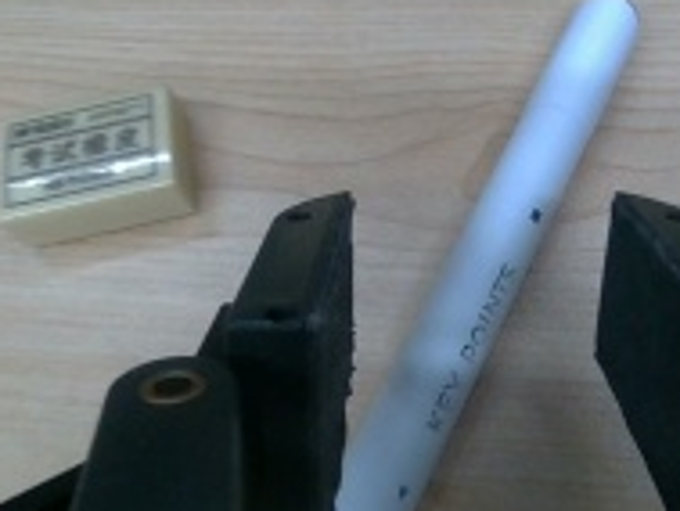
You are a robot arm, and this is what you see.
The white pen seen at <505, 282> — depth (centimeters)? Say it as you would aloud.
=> Twelve centimetres
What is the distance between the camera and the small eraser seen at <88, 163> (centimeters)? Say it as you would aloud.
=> Fourteen centimetres
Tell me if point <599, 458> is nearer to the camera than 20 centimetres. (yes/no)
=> Yes
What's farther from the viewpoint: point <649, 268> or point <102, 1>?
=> Point <102, 1>
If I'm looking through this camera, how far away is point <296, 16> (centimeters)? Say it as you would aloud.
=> Sixteen centimetres
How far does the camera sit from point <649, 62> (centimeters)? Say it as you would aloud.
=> Fourteen centimetres
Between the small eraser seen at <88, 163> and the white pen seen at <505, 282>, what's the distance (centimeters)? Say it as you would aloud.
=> Eight centimetres
